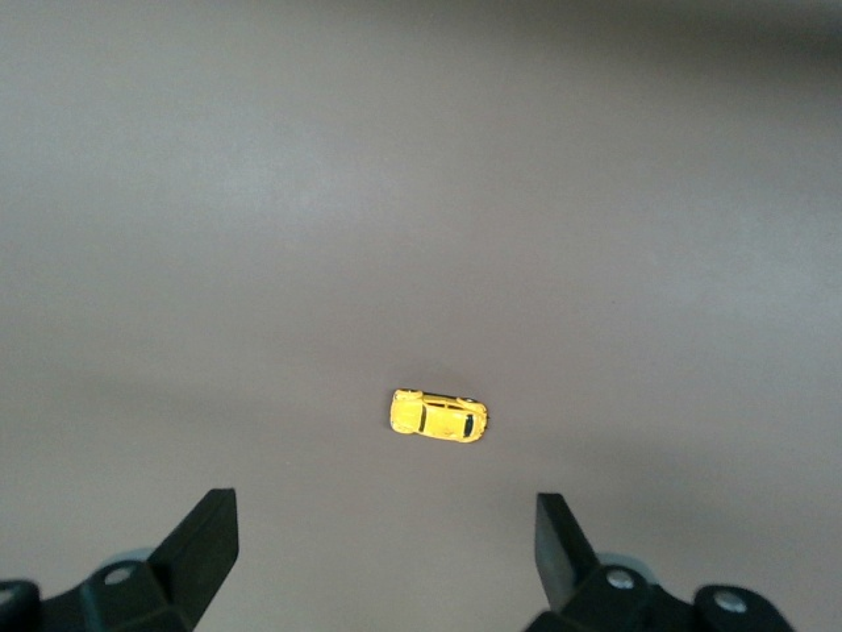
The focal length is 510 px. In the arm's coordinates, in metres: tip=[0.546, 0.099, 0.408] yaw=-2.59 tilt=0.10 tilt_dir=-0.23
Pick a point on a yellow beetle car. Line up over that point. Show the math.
Yellow beetle car: at (434, 415)
Spot straight below the gripper: (437, 353)
Offset right in the image ≈ -0.001 m
Offset up in the image ≈ -0.061 m
Image right, in the arm's axes = (cos(yaw), sin(yaw)) = (cos(-2.59), sin(-2.59)) = (-0.852, -0.524)
Image up, in the arm's axes = (-sin(yaw), cos(yaw)) = (0.524, -0.852)
Move = offset right × image right + offset up × image up = -0.001 × (-0.852, -0.524) + (-0.061) × (0.524, -0.852) = (-0.031, 0.052) m
Goal = tip + move = (0.546, 0.099) + (-0.031, 0.052) = (0.515, 0.151) m
Length of the move = √((-0.031)² + 0.052²) = 0.061 m
Lined up before the move (within 0.02 m)? 0.061 ≥ 0.02, so no
